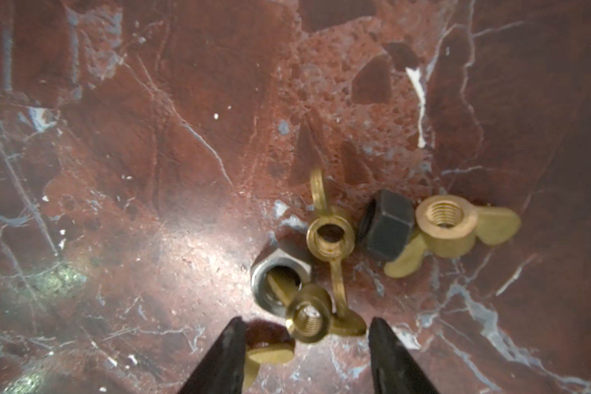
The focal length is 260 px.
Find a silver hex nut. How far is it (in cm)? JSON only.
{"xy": [259, 285], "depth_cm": 9.7}
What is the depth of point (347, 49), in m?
0.093
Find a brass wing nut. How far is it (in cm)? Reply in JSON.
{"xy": [309, 319], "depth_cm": 8.7}
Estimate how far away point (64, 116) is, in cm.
10.8
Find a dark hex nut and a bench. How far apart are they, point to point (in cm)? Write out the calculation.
Dark hex nut: at (386, 229), depth: about 8.1 cm
Bench: at (144, 110), depth: about 10.4 cm
Offset in the image plane: about 9.9 cm
Depth offset = 10.4 - 8.1 = 2.3 cm
Straight-line distance = sqrt(offset in the image plane^2 + depth offset^2) = sqrt(9.9^2 + 2.3^2) = 10.2 cm
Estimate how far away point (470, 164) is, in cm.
9.5
